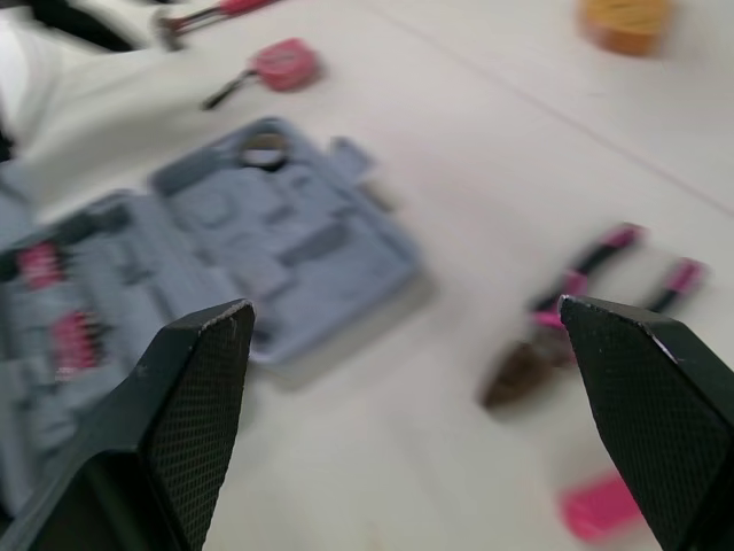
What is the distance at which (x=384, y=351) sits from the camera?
0.256m

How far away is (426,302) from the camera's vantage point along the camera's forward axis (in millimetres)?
270

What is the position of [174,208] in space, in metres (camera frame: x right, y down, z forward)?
(-0.146, -0.050, 0.338)

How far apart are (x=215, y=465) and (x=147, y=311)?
0.760 ft

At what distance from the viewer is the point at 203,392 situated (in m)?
0.072

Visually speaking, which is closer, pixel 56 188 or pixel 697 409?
pixel 697 409

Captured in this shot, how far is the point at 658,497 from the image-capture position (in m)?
0.070

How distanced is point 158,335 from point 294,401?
0.598 ft

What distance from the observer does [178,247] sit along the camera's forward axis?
0.303 metres

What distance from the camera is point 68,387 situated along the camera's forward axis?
25.2cm

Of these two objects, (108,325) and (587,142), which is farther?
(587,142)

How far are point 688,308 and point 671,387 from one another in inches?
8.75

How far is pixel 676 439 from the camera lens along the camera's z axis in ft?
0.215

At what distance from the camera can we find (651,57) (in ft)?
1.281

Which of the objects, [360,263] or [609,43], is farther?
[609,43]

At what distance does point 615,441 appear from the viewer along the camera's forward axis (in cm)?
8.2

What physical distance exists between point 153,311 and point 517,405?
218 mm

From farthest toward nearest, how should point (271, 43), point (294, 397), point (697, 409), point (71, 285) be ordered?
1. point (271, 43)
2. point (71, 285)
3. point (294, 397)
4. point (697, 409)

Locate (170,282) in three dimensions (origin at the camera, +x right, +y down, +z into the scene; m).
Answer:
(-0.126, 0.005, 0.284)

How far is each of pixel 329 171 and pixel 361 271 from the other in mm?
85

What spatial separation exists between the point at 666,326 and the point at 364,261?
0.225 m

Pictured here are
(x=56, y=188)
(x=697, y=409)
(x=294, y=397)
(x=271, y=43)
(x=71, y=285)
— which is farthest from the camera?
(x=271, y=43)

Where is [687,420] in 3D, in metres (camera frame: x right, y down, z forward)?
(0.045, 0.021, 0.063)
